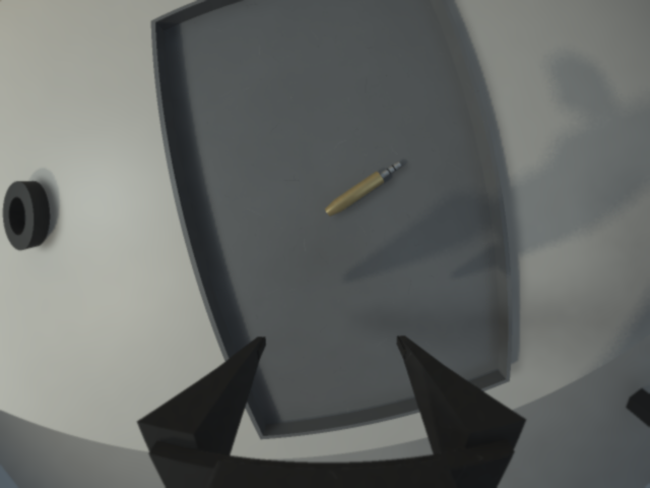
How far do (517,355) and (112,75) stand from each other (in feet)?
1.209

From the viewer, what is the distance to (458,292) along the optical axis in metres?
0.177

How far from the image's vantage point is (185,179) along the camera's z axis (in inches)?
6.58

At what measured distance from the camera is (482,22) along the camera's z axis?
15.0 cm

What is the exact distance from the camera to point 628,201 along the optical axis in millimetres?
168

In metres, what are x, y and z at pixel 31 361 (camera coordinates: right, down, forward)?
(-0.318, 0.127, 0.199)

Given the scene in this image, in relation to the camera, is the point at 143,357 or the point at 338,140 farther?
the point at 143,357

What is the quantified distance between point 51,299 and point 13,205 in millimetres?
89

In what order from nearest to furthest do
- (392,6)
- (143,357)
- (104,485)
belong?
(392,6) → (143,357) → (104,485)

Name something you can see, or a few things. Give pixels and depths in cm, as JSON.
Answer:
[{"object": "plug", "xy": [360, 190], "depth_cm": 16.0}, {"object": "tray", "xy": [300, 143], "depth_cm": 16.4}]

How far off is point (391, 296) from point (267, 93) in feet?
0.464

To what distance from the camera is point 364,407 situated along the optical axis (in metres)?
0.192

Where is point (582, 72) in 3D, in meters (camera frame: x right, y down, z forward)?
(0.208, -0.138, 0.152)

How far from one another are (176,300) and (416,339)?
0.161m

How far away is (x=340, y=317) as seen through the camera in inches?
7.10

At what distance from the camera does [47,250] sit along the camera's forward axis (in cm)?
17.8

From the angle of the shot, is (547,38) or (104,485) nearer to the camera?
(547,38)

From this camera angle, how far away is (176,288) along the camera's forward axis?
181 millimetres
